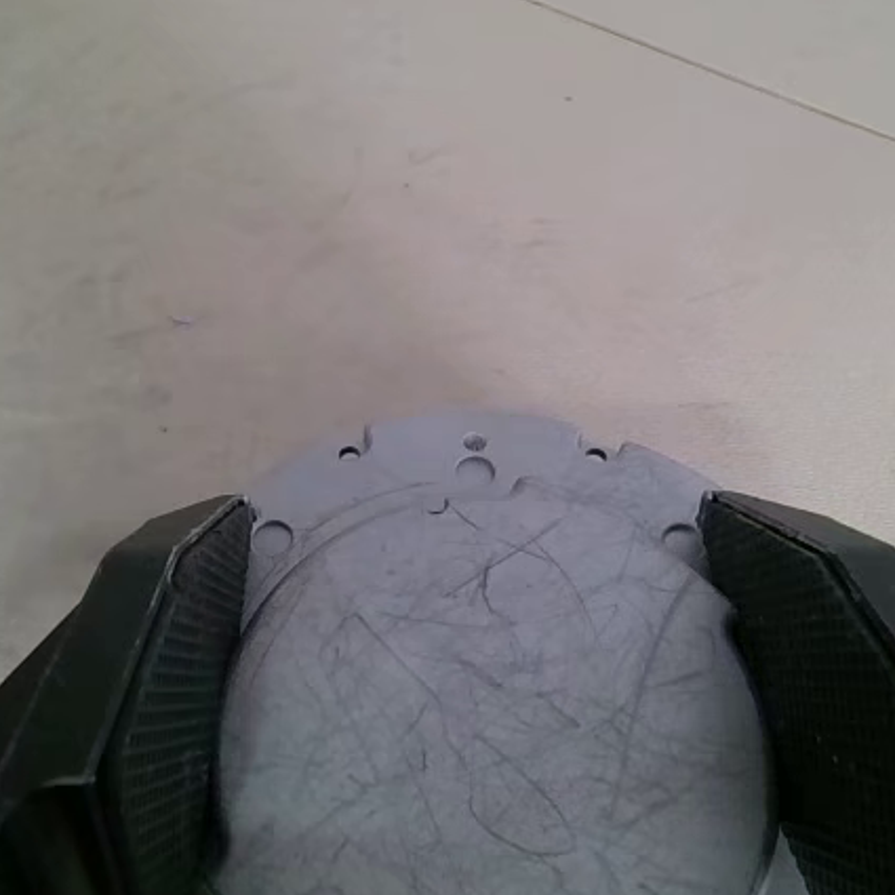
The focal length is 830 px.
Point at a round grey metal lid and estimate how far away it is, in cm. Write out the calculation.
Location: (495, 740)
Endpoints: (232, 684), (746, 684)
Span in pixels = 746 - 232 = 514 px
Real span: about 5.1 cm
Distance = focal length * real span / span in pixels = 830 * 5.1 / 514 = 8.2 cm
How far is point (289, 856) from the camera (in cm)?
7.3
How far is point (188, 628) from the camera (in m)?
0.07
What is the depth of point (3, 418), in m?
0.15
